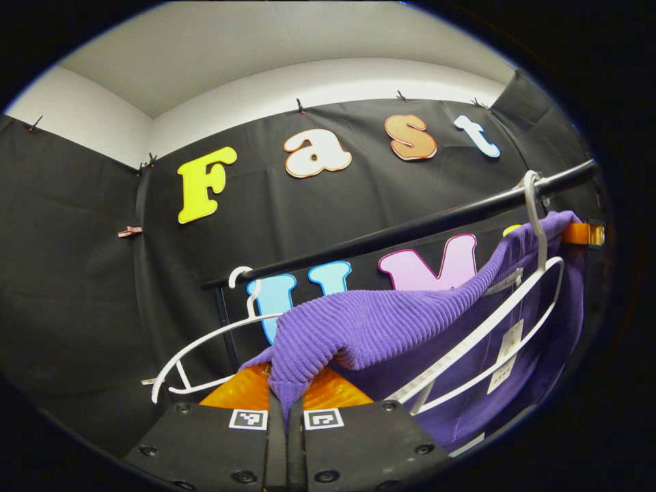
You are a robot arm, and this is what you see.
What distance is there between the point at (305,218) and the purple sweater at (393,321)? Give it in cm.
55.1 centimetres
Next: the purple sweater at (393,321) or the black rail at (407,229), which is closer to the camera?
The purple sweater
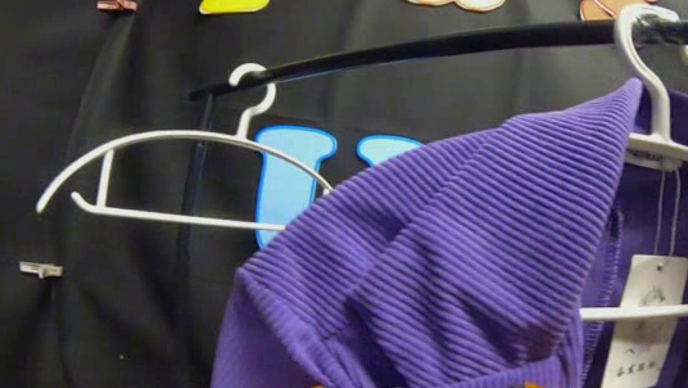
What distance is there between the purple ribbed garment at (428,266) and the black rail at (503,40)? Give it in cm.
17.1 centimetres
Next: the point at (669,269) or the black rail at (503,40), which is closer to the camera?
The point at (669,269)
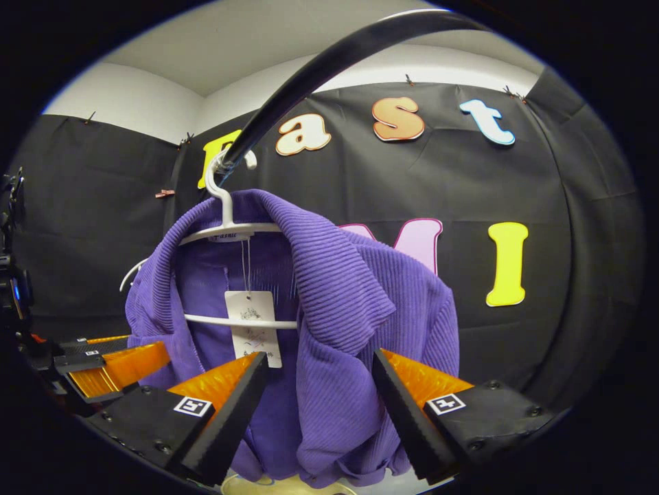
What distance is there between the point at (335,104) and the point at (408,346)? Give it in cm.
97.3 centimetres
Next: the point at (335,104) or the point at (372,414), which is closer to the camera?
The point at (372,414)
